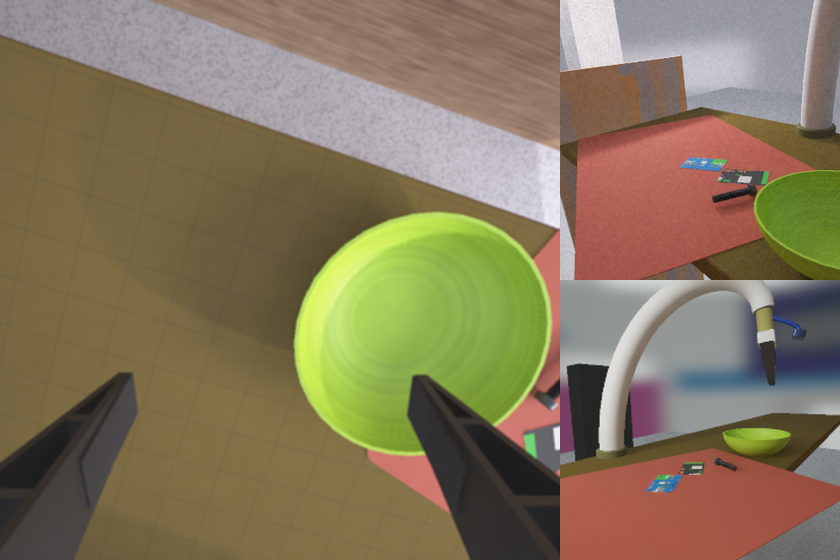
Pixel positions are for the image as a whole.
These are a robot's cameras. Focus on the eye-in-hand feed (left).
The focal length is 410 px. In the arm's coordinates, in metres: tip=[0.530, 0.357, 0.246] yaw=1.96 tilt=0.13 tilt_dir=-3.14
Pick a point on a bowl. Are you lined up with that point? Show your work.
Bowl: pixel (421, 322)
Where the gripper would land: (260, 275)
Error right in the image ≈ 0.140 m
Error up in the image ≈ -0.042 m
Image right, in the arm's axes = (cos(yaw), sin(yaw)) = (cos(1.96), sin(1.96)) = (-0.379, 0.925)
Image up, in the arm's axes = (-sin(yaw), cos(yaw)) = (-0.925, -0.379)
Move = error right × image right + error up × image up = 0.140 × (-0.379, 0.925) + (-0.042) × (-0.925, -0.379) = (-0.014, 0.145) m
Target = tip + move = (0.530, 0.357) + (-0.014, 0.145) = (0.516, 0.502) m
Distance to move = √((-0.014)² + 0.145²) = 0.146 m
Lined up (within 0.02 m)? 0.146 ≥ 0.02, so no
